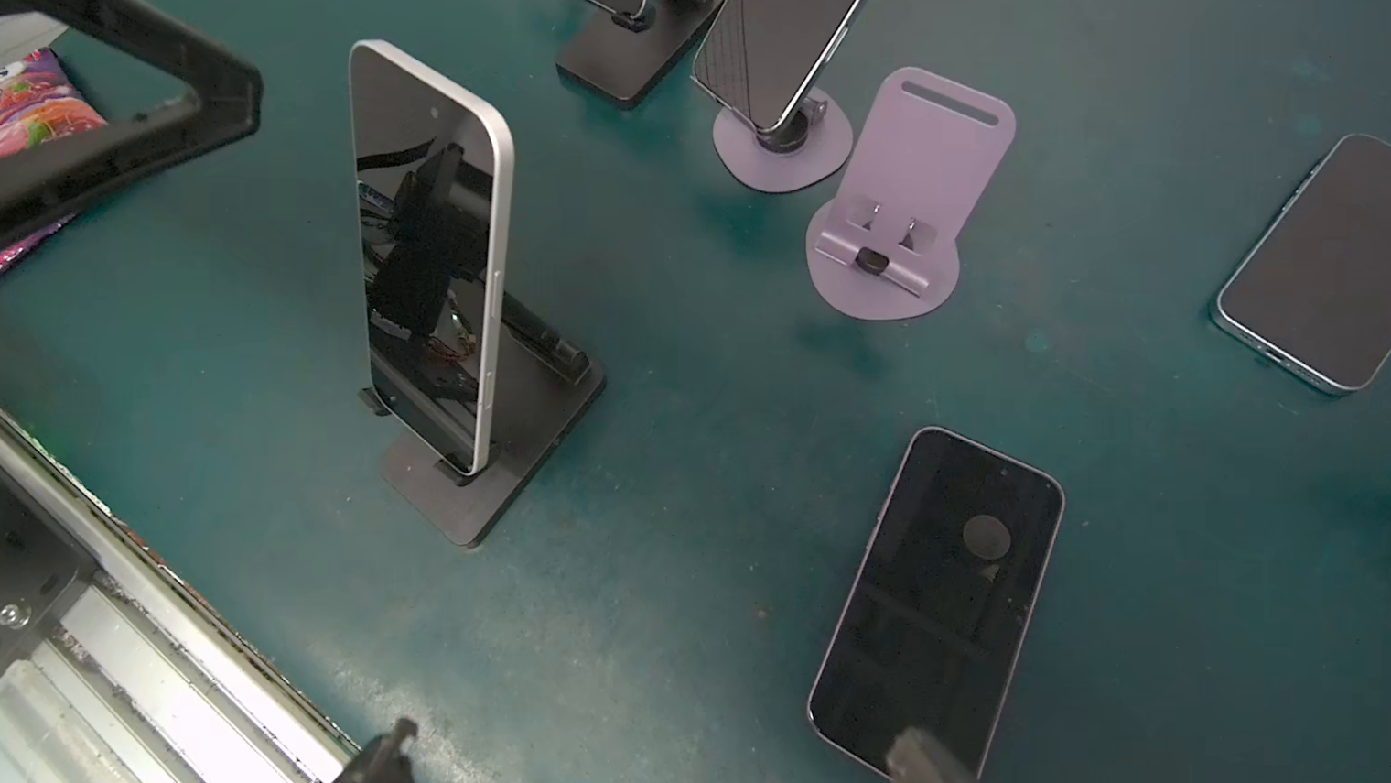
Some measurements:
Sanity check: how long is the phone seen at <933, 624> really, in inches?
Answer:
5.8in
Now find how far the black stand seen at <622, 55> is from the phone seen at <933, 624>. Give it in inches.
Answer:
14.9in
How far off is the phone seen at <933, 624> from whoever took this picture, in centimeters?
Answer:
27.4cm
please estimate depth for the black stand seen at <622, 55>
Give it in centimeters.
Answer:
42.1cm
